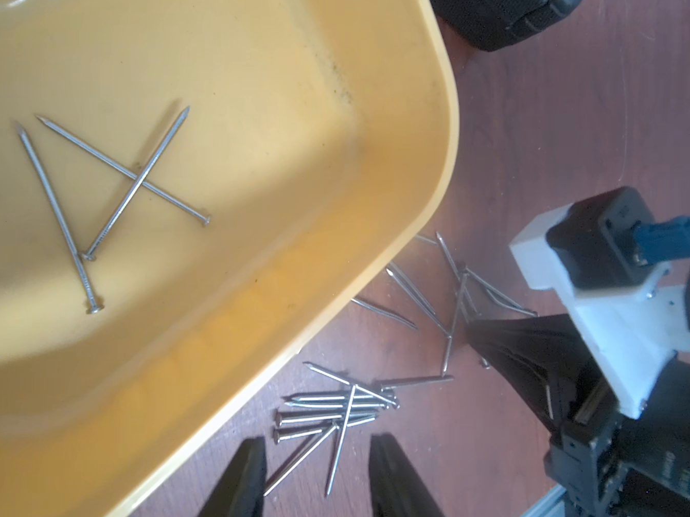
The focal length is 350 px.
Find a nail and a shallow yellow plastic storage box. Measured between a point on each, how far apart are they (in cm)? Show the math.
Nail: at (138, 182), depth ≈ 15.4 cm
Shallow yellow plastic storage box: at (17, 412), depth ≈ 14.3 cm
Gap across the image ≈ 10.1 cm
Depth gap = 15.4 − 14.3 = 1.1 cm
Total distance = √(gap across the image² + depth gap²) = √(10.1² + 1.1²) = 10.2 cm
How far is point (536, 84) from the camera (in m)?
0.271
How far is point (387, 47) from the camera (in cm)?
15.5
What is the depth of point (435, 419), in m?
0.258
